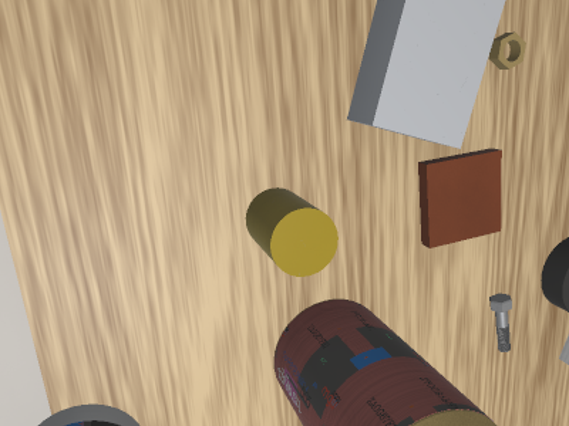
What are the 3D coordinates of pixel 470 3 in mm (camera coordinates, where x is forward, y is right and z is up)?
(263, 85, 95)

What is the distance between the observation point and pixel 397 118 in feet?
0.871

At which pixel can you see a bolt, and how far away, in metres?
(501,320), 0.341 metres

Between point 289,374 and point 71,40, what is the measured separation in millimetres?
179

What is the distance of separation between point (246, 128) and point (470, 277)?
164 mm

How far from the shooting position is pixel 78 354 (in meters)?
0.278

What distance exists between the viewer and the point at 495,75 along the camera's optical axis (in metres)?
0.310

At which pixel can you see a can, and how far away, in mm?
(369, 392), 224 mm

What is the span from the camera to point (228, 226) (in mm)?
285

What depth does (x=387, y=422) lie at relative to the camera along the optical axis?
0.676 ft

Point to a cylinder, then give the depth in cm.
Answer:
[292,232], 24.6 cm

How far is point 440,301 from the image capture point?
13.19 inches

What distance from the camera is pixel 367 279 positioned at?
1.037 feet

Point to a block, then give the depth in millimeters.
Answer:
(441,3), 259 millimeters

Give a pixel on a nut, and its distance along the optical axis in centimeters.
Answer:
[515, 50], 30.5 centimeters

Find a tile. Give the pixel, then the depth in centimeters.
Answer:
(460, 196), 31.1 centimeters

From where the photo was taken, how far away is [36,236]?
10.25 inches

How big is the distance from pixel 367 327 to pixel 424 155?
100mm

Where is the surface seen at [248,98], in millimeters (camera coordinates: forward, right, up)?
(274, -16, 53)
